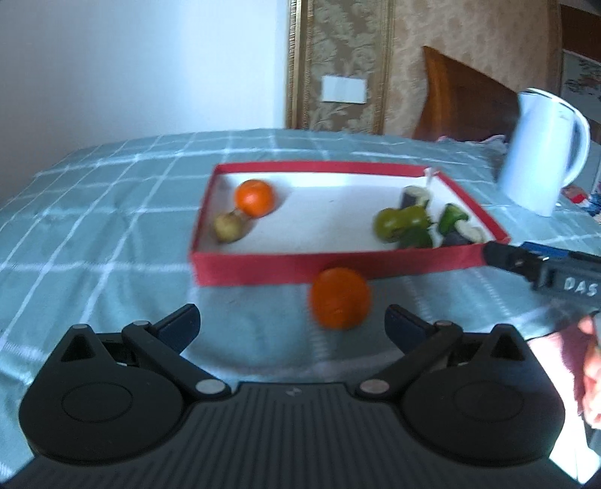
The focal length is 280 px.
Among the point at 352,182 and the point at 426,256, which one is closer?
the point at 426,256

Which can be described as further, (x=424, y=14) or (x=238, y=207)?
(x=424, y=14)

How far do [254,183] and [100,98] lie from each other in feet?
2.552

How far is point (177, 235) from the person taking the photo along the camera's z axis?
272 millimetres

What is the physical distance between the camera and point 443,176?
36.6 cm

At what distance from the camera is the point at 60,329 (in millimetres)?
156

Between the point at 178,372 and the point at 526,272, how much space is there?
0.660 ft

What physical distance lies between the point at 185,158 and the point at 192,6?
1.958 feet

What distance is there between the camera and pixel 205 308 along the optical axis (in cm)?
19.7

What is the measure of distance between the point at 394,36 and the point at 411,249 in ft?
3.536

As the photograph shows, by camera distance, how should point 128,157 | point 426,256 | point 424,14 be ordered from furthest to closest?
point 424,14, point 128,157, point 426,256

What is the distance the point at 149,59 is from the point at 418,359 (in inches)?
37.75

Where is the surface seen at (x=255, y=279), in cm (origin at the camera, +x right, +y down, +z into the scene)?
(-2.8, 3.2, 21.3)

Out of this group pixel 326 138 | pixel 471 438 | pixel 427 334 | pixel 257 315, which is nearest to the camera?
pixel 471 438

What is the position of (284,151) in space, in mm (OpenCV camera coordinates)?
(-13, -162, 507)

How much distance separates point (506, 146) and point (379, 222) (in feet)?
5.127

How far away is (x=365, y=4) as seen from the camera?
695mm

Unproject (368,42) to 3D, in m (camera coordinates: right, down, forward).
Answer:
(0.271, -0.690, 0.786)

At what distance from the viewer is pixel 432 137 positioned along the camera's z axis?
3.373ft

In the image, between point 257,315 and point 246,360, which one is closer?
point 246,360

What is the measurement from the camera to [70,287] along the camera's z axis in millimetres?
195

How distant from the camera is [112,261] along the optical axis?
0.230 m

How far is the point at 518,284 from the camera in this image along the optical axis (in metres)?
0.225
